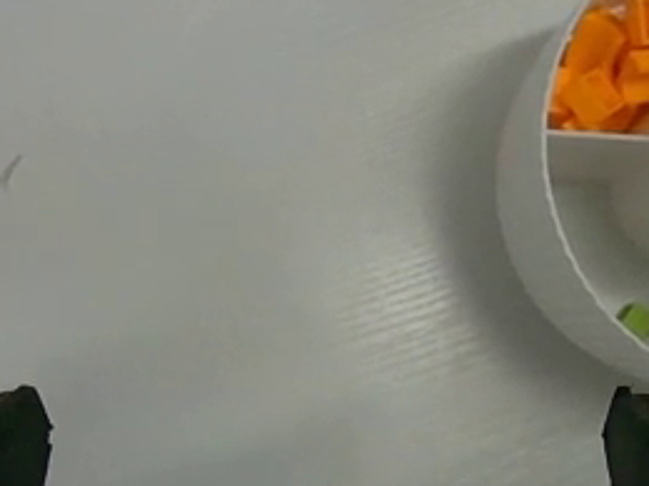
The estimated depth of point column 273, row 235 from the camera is 0.37 m.
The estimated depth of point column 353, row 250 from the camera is 0.37 m.
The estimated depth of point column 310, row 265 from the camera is 0.37 m.
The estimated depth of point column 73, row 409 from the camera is 0.36 m.
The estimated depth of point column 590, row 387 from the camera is 0.37 m.
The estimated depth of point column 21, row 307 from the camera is 0.36 m.
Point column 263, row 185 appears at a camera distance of 0.37 m.
